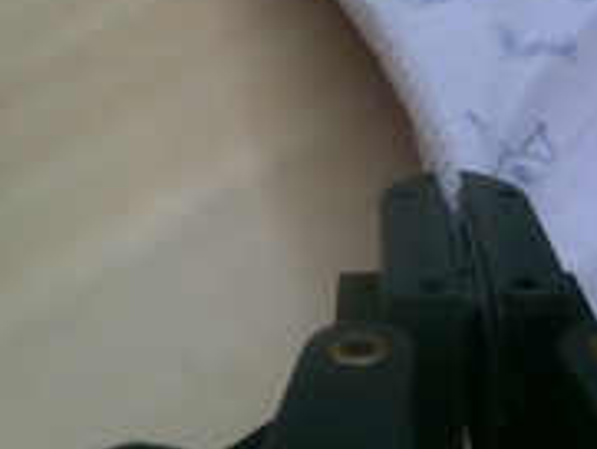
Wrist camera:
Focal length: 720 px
Q1. Of point 110,348 and point 532,354, which has the smaller depth?
A1. point 532,354

Q2. Of point 588,374 and point 34,348, which has the smaller depth?
A2. point 588,374

Q3. Of point 97,308 and point 413,255, which has the smaller depth?
A3. point 413,255

Q4. Give the depth of point 242,341 relative to the camera. (Unit: metres)
A4. 0.145

